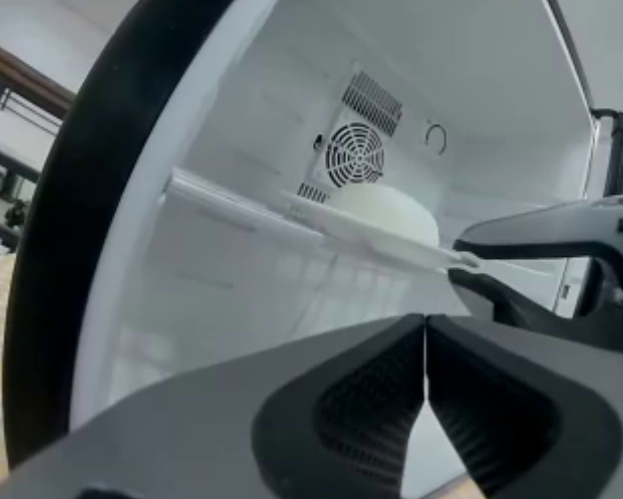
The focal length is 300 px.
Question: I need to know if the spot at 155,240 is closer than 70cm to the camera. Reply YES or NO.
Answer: YES

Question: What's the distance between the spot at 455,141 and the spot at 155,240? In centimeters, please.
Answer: 41cm

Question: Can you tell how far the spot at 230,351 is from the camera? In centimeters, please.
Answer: 34cm

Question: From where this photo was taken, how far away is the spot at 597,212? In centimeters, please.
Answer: 10cm

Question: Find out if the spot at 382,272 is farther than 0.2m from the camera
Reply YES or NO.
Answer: YES

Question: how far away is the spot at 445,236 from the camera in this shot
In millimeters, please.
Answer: 406mm

